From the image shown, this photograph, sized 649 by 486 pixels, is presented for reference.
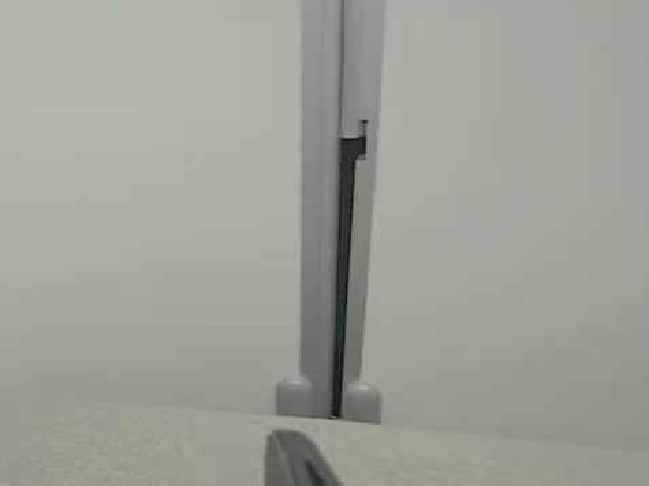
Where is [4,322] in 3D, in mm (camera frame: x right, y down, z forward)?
(-398, 90, 794)

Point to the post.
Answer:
(338, 119)

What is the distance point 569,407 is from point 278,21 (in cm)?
47.5

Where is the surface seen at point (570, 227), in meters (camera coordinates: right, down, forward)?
(0.214, -0.008, 0.711)

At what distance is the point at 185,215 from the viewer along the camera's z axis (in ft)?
2.428

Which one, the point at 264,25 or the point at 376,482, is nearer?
the point at 376,482

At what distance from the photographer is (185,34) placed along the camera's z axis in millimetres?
697

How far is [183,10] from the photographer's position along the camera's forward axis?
69.2cm

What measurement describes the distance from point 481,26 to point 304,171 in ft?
0.612

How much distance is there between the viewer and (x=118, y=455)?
370 millimetres

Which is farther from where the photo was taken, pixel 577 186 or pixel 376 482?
pixel 577 186

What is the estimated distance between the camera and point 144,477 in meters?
0.344

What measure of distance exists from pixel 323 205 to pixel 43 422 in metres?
0.394

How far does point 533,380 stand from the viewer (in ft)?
2.460

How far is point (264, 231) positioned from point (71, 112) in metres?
0.243

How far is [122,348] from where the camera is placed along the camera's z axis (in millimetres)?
788

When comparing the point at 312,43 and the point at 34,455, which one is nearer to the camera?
the point at 34,455

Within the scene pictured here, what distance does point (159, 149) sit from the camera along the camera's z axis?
72.5 cm
